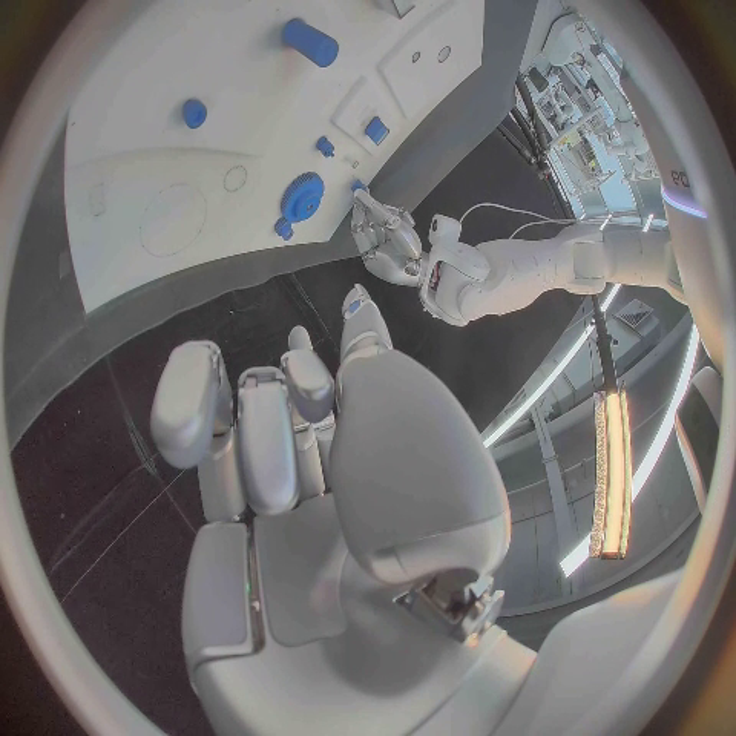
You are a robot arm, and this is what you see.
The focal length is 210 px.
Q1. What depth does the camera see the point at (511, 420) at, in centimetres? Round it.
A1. 188 centimetres

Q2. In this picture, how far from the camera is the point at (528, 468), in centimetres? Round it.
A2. 200 centimetres

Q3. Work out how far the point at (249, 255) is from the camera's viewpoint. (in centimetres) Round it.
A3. 24 centimetres

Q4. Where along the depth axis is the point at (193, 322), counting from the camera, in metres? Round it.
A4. 0.61 metres

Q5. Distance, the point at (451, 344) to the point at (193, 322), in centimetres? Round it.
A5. 118 centimetres

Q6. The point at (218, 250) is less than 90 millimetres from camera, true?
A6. No

